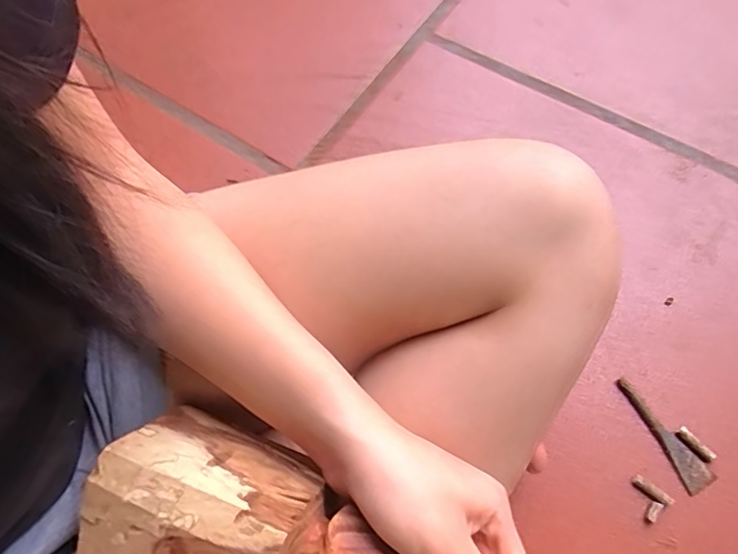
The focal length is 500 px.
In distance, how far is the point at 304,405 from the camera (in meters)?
0.26

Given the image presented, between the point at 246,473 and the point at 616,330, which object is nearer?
the point at 246,473

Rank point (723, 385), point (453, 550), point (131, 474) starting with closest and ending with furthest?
point (453, 550), point (131, 474), point (723, 385)

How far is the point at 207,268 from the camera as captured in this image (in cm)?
28.1

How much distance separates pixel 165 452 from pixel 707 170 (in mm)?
581

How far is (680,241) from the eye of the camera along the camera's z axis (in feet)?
1.62

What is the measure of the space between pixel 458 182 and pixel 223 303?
14.9 cm

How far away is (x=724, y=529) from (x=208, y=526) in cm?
39.1

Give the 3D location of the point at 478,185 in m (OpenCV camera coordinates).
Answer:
(0.063, -0.052, 0.286)

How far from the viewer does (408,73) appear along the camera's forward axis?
57.8cm

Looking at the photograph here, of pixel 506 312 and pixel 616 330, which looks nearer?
pixel 506 312

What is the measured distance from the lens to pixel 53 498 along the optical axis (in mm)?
314

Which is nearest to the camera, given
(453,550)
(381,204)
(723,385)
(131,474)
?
(453,550)

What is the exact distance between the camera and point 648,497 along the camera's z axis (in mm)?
397

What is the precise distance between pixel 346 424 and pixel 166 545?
103mm

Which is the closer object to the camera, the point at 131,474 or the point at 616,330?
the point at 131,474

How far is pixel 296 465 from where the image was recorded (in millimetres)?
282

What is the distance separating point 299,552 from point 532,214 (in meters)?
0.21

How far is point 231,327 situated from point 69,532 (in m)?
0.18

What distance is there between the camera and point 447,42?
60.3cm

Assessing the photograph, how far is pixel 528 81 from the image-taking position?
0.58 meters

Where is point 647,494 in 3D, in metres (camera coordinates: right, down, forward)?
(0.222, 0.174, 0.398)

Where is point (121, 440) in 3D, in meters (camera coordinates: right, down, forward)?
(-0.133, 0.088, 0.276)
